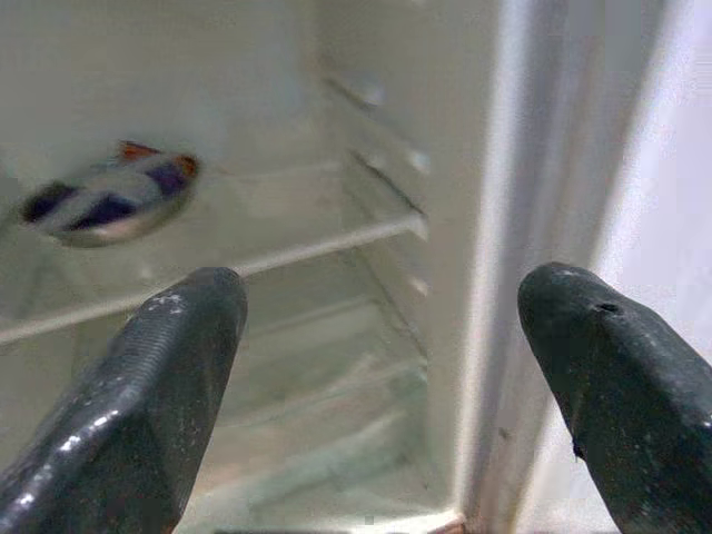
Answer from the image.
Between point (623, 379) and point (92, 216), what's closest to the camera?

point (623, 379)

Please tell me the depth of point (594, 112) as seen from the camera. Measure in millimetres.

210

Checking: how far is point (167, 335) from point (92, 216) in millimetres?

388

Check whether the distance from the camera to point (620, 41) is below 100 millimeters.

Nope

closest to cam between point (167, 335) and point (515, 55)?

point (167, 335)

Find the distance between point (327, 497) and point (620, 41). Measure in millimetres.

599

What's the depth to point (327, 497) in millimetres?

607

